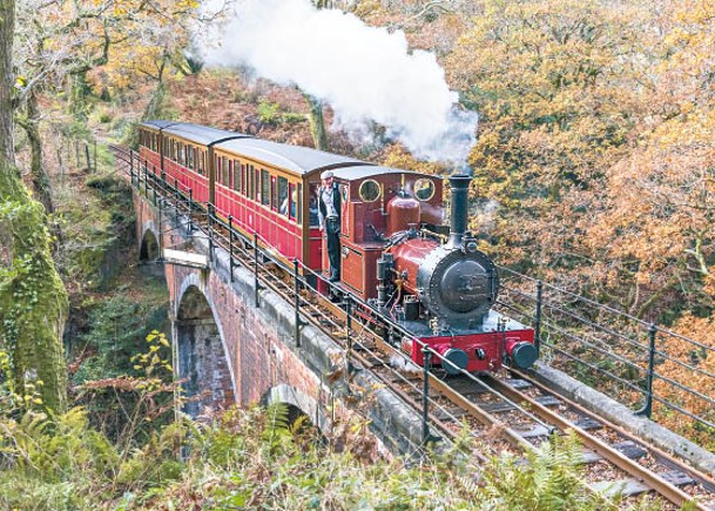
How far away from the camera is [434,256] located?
8.11m

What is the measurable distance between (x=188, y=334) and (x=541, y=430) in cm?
1220

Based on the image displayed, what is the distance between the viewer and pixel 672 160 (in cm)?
1191

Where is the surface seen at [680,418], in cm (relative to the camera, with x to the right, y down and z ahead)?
(615, 311, 1281)

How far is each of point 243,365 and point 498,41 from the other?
495 inches

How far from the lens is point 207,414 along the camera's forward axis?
5645mm

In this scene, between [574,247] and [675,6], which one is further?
[574,247]

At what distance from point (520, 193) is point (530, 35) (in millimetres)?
4157

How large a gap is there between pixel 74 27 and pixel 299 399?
9.40 m

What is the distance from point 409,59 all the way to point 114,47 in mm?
11785

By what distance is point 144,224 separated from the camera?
23.1 meters

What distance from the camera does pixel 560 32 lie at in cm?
1822

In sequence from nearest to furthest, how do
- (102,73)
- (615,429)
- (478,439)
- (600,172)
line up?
(478,439) → (615,429) → (600,172) → (102,73)

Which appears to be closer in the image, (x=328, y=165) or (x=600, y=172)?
(x=328, y=165)

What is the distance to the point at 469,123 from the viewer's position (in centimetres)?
1402

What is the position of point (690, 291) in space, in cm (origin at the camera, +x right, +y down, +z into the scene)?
(775, 85, 1564)

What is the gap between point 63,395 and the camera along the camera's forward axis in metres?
10.3

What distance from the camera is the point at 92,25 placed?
18969 millimetres

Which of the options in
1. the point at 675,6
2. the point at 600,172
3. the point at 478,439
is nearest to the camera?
the point at 478,439

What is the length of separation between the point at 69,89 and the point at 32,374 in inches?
885

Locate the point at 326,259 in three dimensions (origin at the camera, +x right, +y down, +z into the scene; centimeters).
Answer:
(-48, 6, 1052)

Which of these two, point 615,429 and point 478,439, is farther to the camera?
point 615,429

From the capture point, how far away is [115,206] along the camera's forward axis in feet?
87.4
